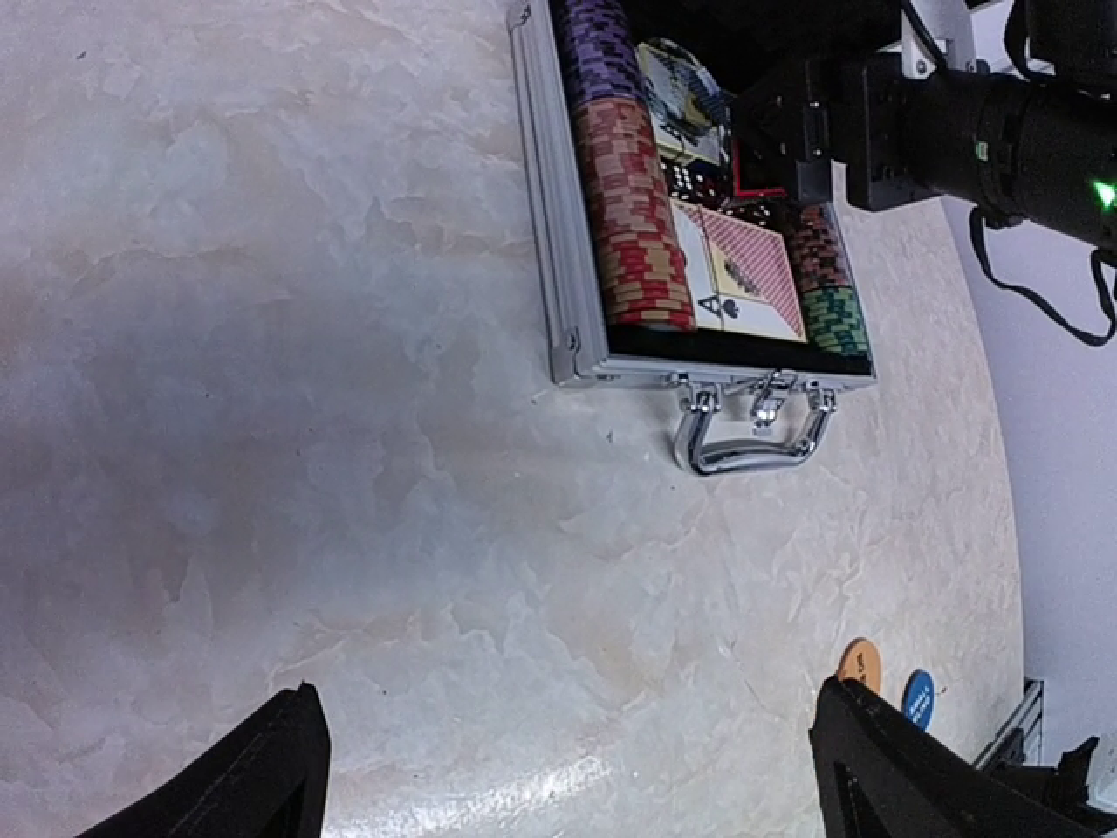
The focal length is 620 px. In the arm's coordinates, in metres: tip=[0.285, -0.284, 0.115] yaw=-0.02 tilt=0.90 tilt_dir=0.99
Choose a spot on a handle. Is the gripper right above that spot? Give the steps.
Handle: at (704, 458)
Where the gripper would land: (378, 659)
Gap right in the picture ≈ 0.137 m
Gap up in the picture ≈ 0.077 m
Picture right, in the arm's axes = (cos(yaw), sin(yaw)) = (cos(-0.02), sin(-0.02)) = (1.000, -0.020)
Picture up, in the arm's axes = (-sin(yaw), cos(yaw)) = (0.020, 1.000)
Move = gap right × picture right + gap up × picture up = 0.137 × (1.000, -0.020) + 0.077 × (0.020, 1.000) = (0.139, 0.074) m
New position = tip + move = (0.285, -0.284) + (0.139, 0.074) = (0.424, -0.210) m
Distance to move = √(0.139² + 0.074²) = 0.157 m
Lined up (within 0.02 m)? 0.157 ≥ 0.02, so no
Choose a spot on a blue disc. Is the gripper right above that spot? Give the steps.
Blue disc: at (920, 685)
Where the gripper would land: (378, 659)
Gap right in the picture ≈ 0.366 m
Gap up in the picture ≈ -0.065 m
Picture right, in the arm's axes = (cos(yaw), sin(yaw)) = (cos(-0.02), sin(-0.02)) = (1.000, -0.020)
Picture up, in the arm's axes = (-sin(yaw), cos(yaw)) = (0.020, 1.000)
Move = gap right × picture right + gap up × picture up = 0.366 × (1.000, -0.020) + (-0.065) × (0.020, 1.000) = (0.365, -0.072) m
New position = tip + move = (0.285, -0.284) + (0.365, -0.072) = (0.650, -0.356) m
Distance to move = √(0.365² + (-0.072)²) = 0.372 m
Lined up (within 0.02 m)? 0.372 ≥ 0.02, so no
